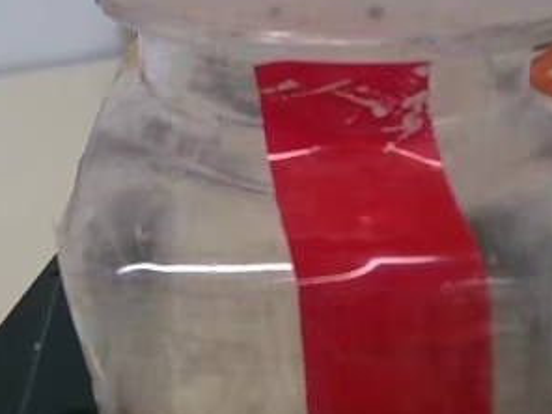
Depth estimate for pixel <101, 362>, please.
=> It's about 6.4 centimetres away.
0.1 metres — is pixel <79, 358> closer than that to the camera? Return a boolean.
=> true
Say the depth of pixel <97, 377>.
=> I'd say 6.4 centimetres.
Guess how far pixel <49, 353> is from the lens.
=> Depth: 6.7 centimetres.
